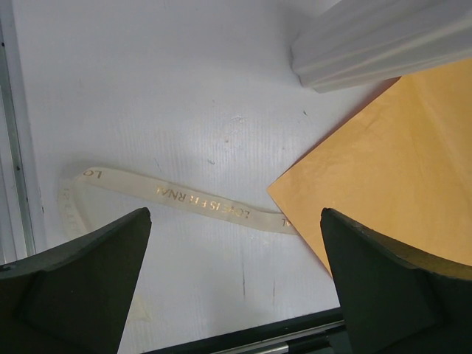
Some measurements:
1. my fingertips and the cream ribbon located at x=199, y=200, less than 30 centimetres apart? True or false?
true
